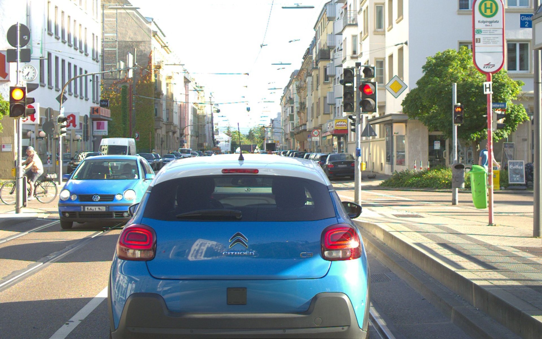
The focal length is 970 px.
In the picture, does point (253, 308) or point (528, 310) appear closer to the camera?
point (253, 308)

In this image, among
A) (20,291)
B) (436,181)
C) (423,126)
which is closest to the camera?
(20,291)

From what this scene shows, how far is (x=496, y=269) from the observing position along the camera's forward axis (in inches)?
390

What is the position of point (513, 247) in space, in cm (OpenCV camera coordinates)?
(315, 104, 1248)

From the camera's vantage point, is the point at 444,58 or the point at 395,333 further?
the point at 444,58

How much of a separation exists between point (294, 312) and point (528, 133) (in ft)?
149

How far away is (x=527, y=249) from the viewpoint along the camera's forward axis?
40.4ft

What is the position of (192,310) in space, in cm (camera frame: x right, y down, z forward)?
(-46, 86, 583)

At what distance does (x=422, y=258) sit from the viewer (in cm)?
1170

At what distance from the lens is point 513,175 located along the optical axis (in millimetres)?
39387

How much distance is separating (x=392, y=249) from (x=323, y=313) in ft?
26.5

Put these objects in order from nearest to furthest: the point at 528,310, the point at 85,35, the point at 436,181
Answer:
the point at 528,310
the point at 436,181
the point at 85,35

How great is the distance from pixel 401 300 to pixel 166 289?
4.60 m

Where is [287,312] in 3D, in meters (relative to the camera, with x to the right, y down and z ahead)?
(0.11, 0.88, 5.84)

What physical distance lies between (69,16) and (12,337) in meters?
54.8

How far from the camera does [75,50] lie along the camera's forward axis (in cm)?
6268

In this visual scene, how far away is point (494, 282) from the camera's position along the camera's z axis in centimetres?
884

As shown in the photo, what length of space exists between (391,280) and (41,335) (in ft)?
15.7

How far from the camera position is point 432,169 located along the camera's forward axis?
161 ft

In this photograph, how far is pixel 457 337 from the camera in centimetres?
798

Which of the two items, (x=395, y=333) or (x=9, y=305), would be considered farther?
(x=9, y=305)

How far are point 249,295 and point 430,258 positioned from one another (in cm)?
566

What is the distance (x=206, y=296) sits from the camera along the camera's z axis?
230 inches
